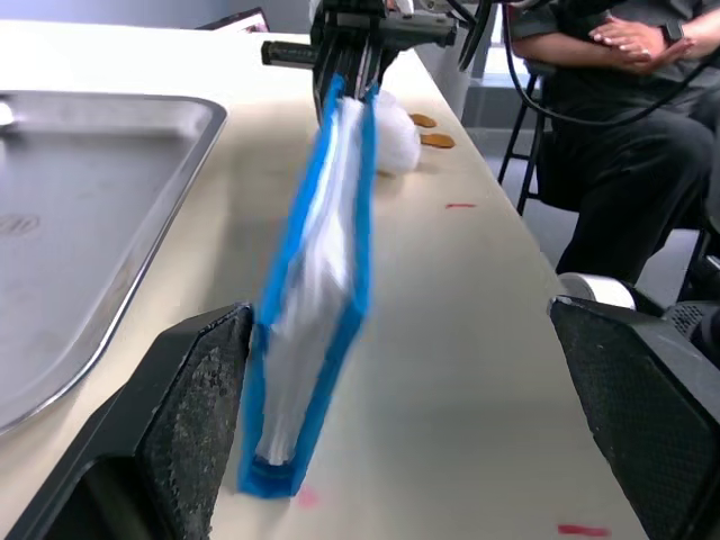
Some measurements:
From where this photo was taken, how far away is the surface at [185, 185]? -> Around 262 millimeters.
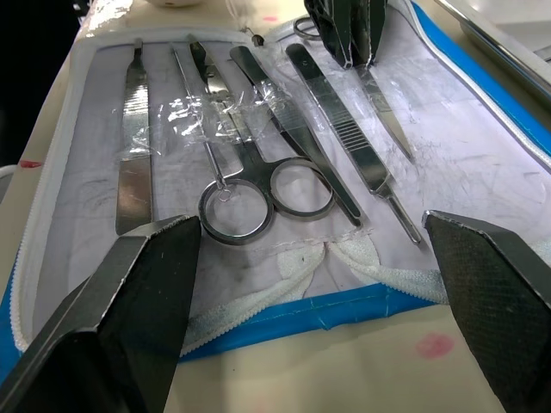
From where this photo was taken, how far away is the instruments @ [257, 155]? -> Around 119 millimeters.
